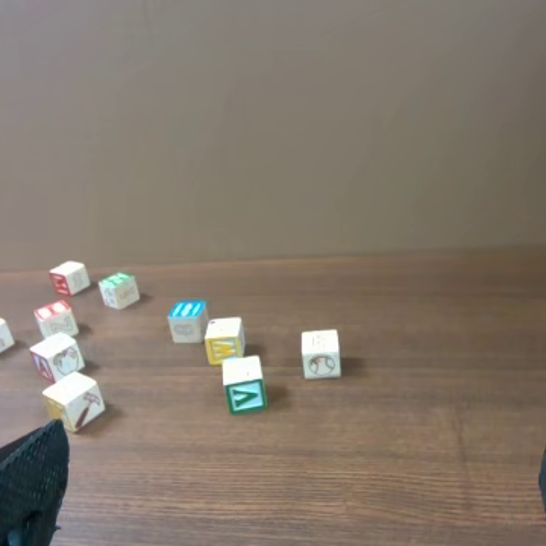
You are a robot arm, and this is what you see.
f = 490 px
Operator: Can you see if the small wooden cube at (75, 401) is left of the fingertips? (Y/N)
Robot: Y
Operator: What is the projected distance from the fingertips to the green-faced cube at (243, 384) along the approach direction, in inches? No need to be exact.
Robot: About 9 inches
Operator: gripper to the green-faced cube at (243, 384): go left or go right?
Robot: Left
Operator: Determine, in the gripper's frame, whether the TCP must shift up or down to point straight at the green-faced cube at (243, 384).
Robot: Down
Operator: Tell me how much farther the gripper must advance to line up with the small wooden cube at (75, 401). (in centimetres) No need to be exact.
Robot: About 22 centimetres
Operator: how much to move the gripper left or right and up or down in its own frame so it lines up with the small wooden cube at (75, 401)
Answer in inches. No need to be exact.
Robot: 7 inches left; 7 inches down
